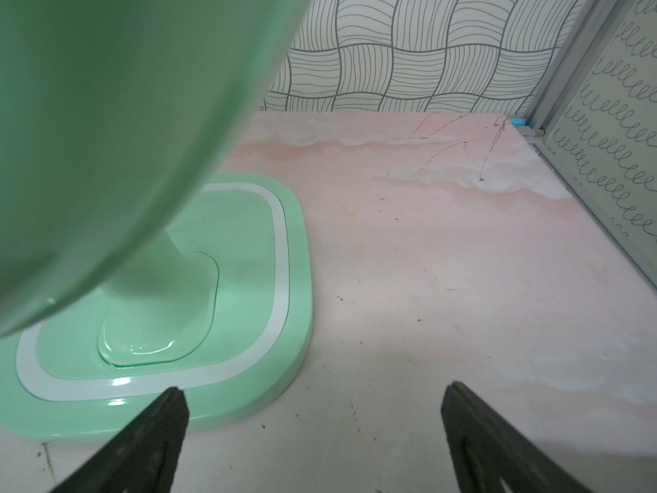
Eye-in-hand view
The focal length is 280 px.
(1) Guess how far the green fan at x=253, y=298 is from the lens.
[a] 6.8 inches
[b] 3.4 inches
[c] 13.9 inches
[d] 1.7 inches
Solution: a
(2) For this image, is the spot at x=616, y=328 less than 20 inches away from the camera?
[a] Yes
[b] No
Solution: a
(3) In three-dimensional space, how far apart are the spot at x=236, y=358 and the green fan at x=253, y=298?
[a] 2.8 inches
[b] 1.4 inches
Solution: b
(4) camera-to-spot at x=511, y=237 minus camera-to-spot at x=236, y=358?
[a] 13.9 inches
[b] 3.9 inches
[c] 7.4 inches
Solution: b
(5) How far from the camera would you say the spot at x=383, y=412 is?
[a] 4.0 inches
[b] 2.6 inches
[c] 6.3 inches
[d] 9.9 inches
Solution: c
